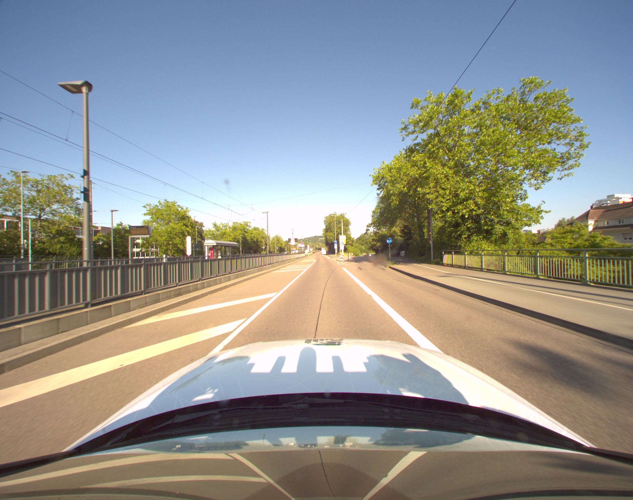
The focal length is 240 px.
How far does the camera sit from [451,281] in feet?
35.7

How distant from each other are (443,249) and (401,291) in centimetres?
1875

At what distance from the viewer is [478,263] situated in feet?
52.6

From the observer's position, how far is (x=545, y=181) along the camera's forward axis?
1767cm

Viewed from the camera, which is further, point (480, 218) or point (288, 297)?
point (480, 218)

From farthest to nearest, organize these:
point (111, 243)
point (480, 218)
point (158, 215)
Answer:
point (158, 215) > point (111, 243) > point (480, 218)

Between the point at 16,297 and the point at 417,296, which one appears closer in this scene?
the point at 16,297

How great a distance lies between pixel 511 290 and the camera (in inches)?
317

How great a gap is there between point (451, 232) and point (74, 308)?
2180cm

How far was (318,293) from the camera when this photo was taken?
865 centimetres

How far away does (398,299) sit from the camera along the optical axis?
7620 mm

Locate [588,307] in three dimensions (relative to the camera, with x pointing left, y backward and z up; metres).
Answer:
(-6.26, -5.54, -1.37)

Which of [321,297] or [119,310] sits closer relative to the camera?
[119,310]

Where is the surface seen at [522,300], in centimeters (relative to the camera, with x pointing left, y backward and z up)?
(-561, -657, -142)

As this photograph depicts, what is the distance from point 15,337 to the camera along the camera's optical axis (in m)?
3.55

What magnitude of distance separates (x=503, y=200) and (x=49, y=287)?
73.9 ft

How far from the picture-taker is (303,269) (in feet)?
69.2

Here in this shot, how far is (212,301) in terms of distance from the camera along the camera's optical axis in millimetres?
7601

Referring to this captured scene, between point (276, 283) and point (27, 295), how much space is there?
8493 mm

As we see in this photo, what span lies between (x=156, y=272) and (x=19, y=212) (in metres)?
32.7

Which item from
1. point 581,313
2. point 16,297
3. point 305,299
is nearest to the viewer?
point 16,297

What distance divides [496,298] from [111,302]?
396 inches

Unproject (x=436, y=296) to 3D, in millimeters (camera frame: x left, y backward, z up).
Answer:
(-3956, -8132, -1619)
